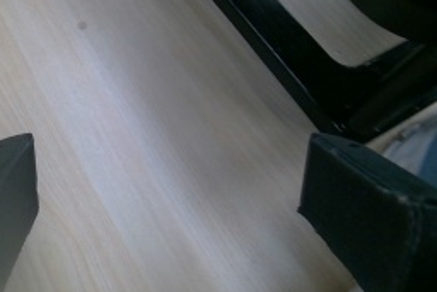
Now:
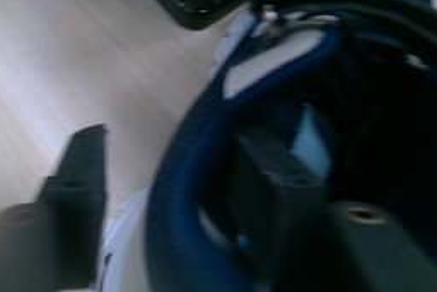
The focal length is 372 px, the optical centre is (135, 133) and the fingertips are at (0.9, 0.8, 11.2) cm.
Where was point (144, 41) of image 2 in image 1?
[295, 158]
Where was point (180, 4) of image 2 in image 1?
[337, 127]
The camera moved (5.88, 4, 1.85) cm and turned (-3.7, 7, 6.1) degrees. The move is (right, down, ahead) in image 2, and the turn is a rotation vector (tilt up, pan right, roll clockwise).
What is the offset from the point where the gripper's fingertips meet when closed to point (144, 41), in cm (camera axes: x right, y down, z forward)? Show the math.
In image 1: (295, 158)
Lens distortion: small
Corrected for the turn = (295, 158) rotated by (3.7, -7, -6.1) degrees = (244, 119)
Disparity in x = 244 − 144 = 100 px
Pixels from centre = 244 − 135 = 109 px
Depth = (focal length × move right − pixels from centre × move ahead) ÷ disparity = (372 × 5.88 − 109 × 1.85) ÷ 100 = (2187.36 − 201.65) ÷ 100 = 1985.71 ÷ 100 = 19.9 cm
Right of the camera = (x − centre x) × depth ÷ focal length = (144 − 135) × 19.9 ÷ 372 = 0.5 cm
Down from the camera = (y − centre y) × depth ÷ focal length = (41 − 133) × 19.9 ÷ 372 = -4.9 cm
From the fingertips = (right, down, depth) − fingertips = (0.5, -4.9, 19.9) − (0.9, 0.8, 11.2) = (-0.4, -5.7, 8.7) cm
Between the fingers? no
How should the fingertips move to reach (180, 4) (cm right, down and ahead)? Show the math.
In image 1: (337, 127)
Lens distortion: small
Corrected for the turn = (337, 127) rotated by (3.7, -7, -6.1) degrees = (280, 86)
Disparity in x = 280 − 180 = 100 px
Pixels from centre = 280 − 135 = 145 px
Depth = (focal length × move right − pixels from centre × move ahead) ÷ disparity = (372 × 5.88 − 145 × 1.85) ÷ 100 = (2187.36 − 268.25) ÷ 100 = 1919.11 ÷ 100 = 19.2 cm
Right of the camera = (x − centre x) × depth ÷ focal length = (180 − 135) × 19.2 ÷ 372 = 2.3 cm
Down from the camera = (y − centre y) × depth ÷ focal length = (4 − 133) × 19.2 ÷ 372 = -6.7 cm
From the fingertips = (right, down, depth) − fingertips = (2.3, -6.7, 19.2) − (0.9, 0.8, 11.2) = (1.4, -7.5, 8.0) cm
Between the fingers? no
